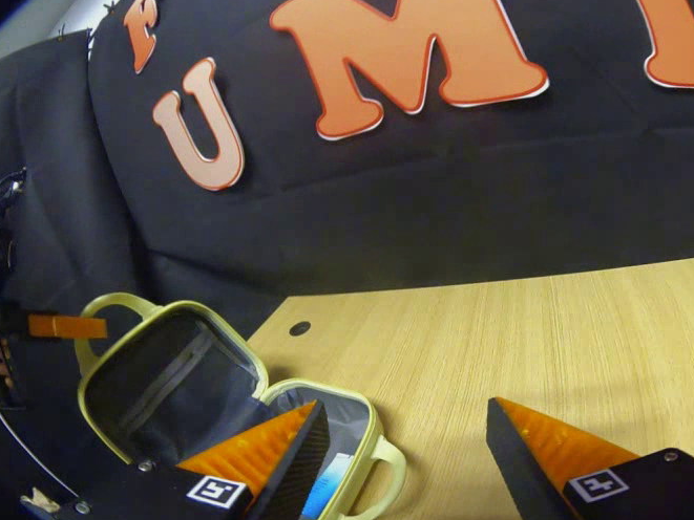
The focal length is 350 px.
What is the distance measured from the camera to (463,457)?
0.33 meters

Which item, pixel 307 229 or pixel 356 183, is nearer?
pixel 356 183

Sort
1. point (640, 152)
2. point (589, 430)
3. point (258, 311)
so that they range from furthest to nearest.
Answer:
point (258, 311) → point (640, 152) → point (589, 430)

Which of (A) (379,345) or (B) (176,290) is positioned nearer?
(A) (379,345)

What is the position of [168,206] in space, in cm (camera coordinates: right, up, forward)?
(-49.7, 16.6, 82.9)

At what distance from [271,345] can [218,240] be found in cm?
33.3

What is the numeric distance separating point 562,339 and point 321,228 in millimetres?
501

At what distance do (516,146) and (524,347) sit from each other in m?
0.35

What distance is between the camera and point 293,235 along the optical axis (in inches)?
28.55

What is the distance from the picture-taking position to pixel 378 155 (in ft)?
1.73

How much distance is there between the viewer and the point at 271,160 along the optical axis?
2.019 feet

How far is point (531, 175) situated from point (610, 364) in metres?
0.34

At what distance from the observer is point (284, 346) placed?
716mm

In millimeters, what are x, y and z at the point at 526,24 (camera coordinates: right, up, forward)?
(218, 359, 291)

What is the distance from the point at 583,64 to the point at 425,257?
1.566 ft

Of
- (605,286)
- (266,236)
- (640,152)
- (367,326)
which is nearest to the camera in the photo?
(640,152)

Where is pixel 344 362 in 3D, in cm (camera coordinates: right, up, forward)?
(-0.8, -21.1, 59.2)

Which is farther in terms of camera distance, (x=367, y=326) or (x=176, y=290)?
(x=176, y=290)

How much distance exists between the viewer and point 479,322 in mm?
548

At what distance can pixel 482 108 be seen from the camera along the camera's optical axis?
1.330 feet

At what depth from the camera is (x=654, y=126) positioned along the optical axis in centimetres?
29.2

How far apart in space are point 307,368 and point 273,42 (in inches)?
26.40

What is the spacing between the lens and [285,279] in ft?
2.75
